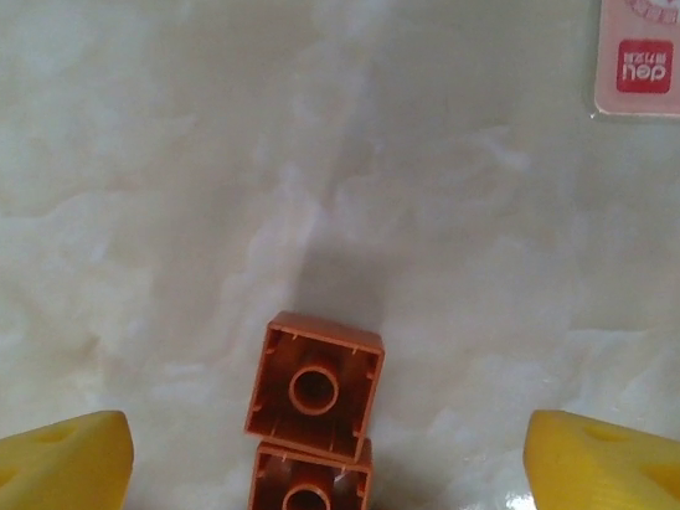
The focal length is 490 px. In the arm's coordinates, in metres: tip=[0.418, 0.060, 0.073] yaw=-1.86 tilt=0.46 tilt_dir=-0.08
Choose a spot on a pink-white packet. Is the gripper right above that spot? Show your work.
Pink-white packet: at (662, 35)
Going straight down, the gripper lands at: (343, 378)
Gap right in the picture ≈ 0.091 m
Gap up in the picture ≈ 0.096 m
Picture right, in the arm's axes = (cos(yaw), sin(yaw)) = (cos(-1.86), sin(-1.86)) = (-0.285, -0.958)
Picture up, in the arm's axes = (-sin(yaw), cos(yaw)) = (0.958, -0.285)
Move = gap right × picture right + gap up × picture up = 0.091 × (-0.285, -0.958) + 0.096 × (0.958, -0.285) = (0.066, -0.115) m
New position = tip + move = (0.418, 0.060) + (0.066, -0.115) = (0.484, -0.055) m
Length of the move = √(0.066² + (-0.115)²) = 0.133 m
Lined up (within 0.02 m)? 0.133 ≥ 0.02, so no
